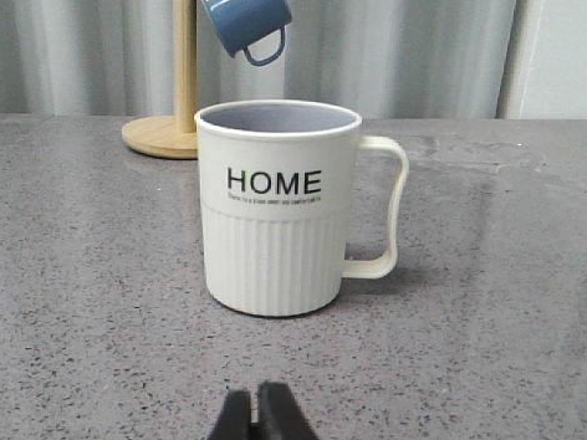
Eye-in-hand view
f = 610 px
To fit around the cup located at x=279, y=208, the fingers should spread 10.3 centimeters.
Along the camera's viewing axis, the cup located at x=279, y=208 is 28.9 centimeters out.
